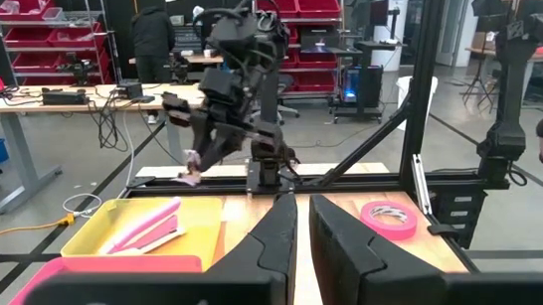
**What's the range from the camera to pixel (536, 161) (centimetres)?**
293.8 centimetres

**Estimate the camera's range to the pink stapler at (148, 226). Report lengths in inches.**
24.5 inches

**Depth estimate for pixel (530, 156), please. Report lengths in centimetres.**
303.4 centimetres

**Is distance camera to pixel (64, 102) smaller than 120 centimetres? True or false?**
False

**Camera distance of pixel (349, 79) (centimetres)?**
387.4 centimetres

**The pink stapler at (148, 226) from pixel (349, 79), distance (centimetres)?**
360.4 centimetres

